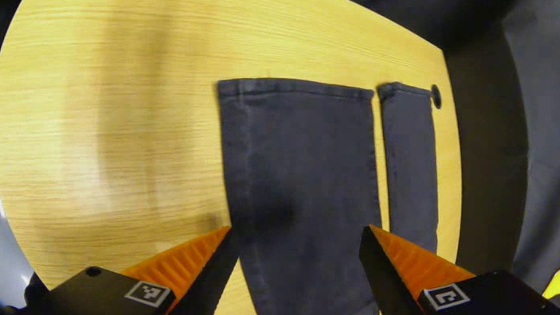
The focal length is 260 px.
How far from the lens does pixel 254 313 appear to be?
7.86 inches

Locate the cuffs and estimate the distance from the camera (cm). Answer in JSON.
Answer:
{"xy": [297, 91], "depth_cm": 22.5}

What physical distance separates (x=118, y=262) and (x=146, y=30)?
0.191 meters

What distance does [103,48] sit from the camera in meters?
0.134

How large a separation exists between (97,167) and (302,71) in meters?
0.204

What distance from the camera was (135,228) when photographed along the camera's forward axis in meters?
0.149

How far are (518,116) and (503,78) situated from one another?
0.104 m

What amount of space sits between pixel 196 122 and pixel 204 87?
3.1cm

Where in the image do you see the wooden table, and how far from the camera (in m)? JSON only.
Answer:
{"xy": [118, 105], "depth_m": 0.145}

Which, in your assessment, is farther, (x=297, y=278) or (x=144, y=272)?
(x=297, y=278)

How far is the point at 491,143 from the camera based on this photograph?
426 millimetres

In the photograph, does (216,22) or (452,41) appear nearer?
(216,22)

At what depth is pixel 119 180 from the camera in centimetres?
14.6

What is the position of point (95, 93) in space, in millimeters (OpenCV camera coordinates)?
(-127, -44, 135)

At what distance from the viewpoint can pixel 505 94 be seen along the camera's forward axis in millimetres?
374

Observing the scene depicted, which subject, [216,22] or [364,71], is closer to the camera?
[216,22]

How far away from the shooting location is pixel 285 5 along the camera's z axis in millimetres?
227

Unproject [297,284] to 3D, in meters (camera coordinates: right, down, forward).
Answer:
(0.013, 0.140, 0.218)

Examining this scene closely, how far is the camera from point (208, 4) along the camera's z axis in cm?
18.0
